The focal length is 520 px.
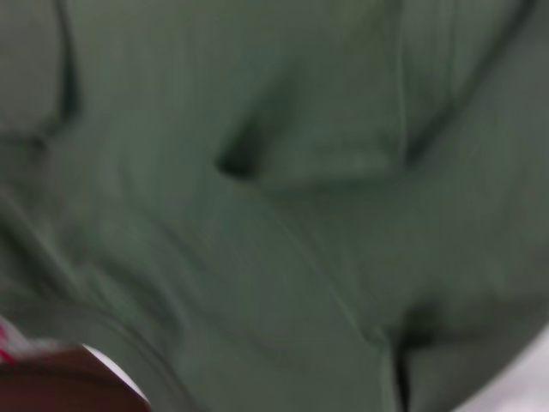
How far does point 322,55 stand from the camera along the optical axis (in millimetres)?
255

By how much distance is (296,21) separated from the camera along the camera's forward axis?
26.2 cm

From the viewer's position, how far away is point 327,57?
254mm
